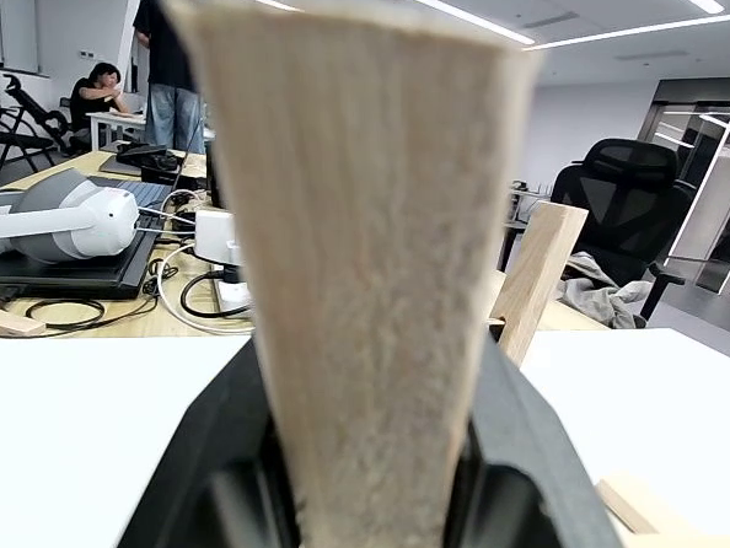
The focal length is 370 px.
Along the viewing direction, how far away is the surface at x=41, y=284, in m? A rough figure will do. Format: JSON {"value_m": 0.44}
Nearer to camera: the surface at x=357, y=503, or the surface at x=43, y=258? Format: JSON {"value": "surface at x=357, y=503"}
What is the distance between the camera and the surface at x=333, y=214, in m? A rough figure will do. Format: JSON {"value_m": 0.05}
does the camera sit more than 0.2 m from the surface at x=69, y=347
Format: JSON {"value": true}
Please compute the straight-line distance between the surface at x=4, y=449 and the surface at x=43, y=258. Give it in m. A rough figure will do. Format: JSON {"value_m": 0.28}
